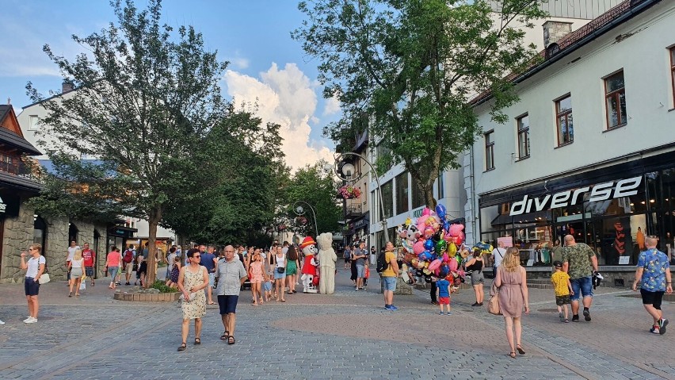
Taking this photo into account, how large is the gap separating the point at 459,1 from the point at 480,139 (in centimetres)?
895

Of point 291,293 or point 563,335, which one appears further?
point 291,293

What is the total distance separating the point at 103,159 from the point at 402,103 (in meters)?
12.0

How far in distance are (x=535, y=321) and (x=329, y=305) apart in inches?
227

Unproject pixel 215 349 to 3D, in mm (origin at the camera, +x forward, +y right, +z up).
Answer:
(8555, -1894, -2464)

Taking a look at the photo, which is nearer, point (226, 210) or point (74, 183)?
point (74, 183)

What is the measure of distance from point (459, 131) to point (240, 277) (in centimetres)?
1163

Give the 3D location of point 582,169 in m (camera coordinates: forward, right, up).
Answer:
(19.41, 8.61, 0.72)

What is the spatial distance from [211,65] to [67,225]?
12532 mm

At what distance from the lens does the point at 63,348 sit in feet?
28.7

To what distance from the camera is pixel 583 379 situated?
659 cm

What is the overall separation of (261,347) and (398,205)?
32.5 m

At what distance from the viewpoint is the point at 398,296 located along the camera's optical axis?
1828 cm

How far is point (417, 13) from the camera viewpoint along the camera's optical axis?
18.7 meters

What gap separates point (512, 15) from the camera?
2056 centimetres

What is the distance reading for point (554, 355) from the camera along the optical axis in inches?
321

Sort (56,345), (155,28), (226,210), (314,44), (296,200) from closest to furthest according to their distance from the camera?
(56,345), (155,28), (314,44), (226,210), (296,200)

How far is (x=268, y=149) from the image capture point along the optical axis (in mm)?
38344

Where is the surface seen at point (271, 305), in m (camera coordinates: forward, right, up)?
(15.54, -1.86, -3.23)

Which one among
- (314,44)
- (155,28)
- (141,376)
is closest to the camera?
(141,376)

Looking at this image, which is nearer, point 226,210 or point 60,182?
point 60,182

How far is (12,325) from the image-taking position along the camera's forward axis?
11078mm

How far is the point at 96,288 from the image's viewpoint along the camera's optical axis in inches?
843
